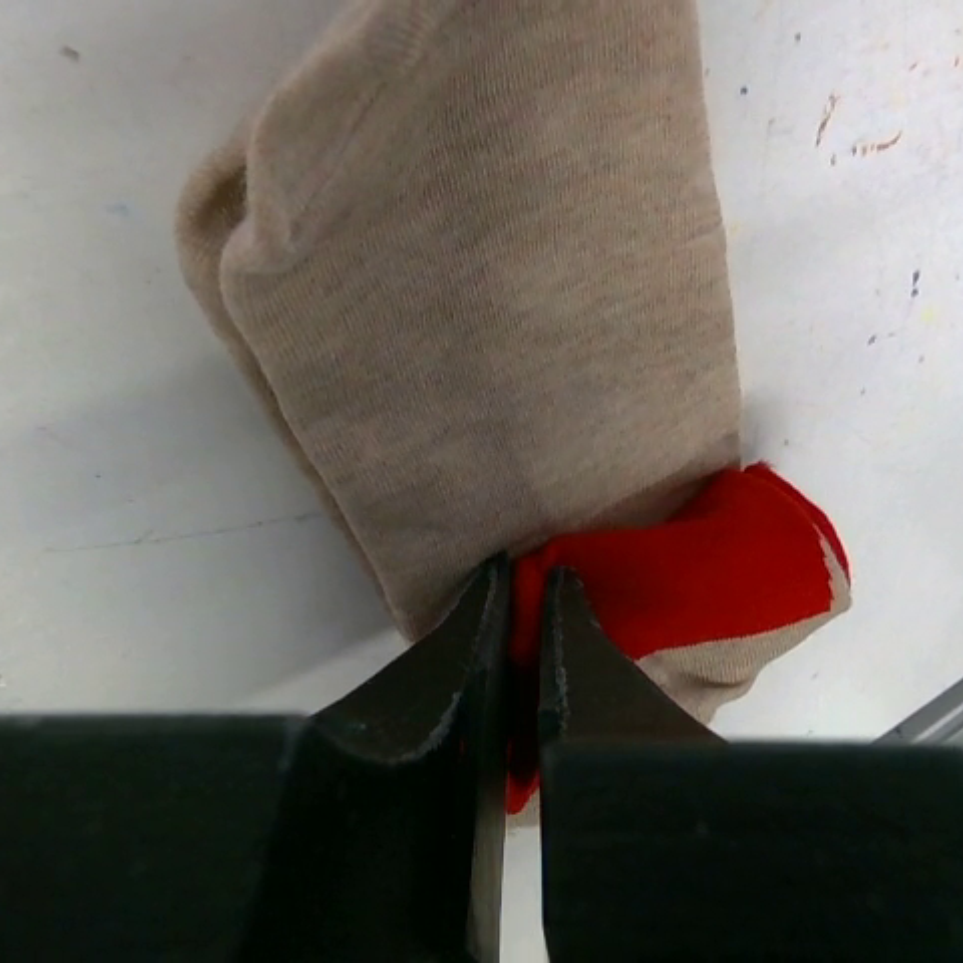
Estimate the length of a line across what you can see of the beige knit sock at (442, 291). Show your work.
True size ≈ 7.8 cm
Opposite edges: (254, 384), (710, 160)
Size in the image = sqrt((710 - 254)^2 + (384 - 160)^2) = 508 px
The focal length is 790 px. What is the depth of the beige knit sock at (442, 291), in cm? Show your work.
Depth = focal length * true size / size in the image = 790 * 7.8 / 508 = 12.1 cm
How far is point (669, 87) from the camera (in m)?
0.12
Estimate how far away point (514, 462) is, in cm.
13.6
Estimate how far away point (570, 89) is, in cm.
10.8
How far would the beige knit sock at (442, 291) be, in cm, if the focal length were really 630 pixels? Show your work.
Depth = focal length * true size / size in the image = 630 * 7.8 / 508 = 9.7 cm
